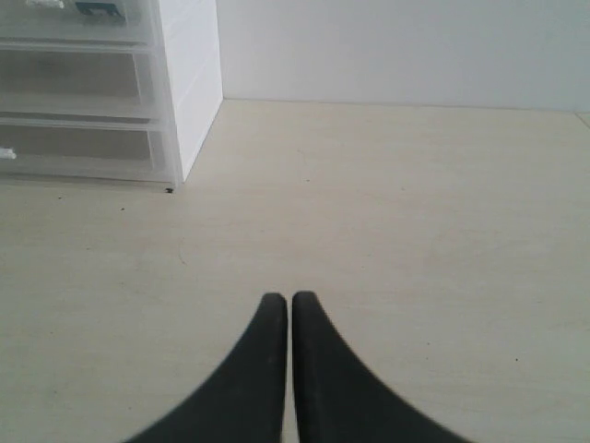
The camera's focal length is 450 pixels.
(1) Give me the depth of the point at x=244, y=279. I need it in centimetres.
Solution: 37.2 centimetres from the camera.
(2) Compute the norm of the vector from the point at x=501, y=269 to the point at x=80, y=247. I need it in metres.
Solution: Estimated: 0.363 metres.
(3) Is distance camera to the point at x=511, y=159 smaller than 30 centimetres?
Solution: no
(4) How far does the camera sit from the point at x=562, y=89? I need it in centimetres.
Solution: Approximately 63.5 centimetres.
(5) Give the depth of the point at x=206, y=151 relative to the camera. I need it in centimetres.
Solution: About 54.8 centimetres from the camera.
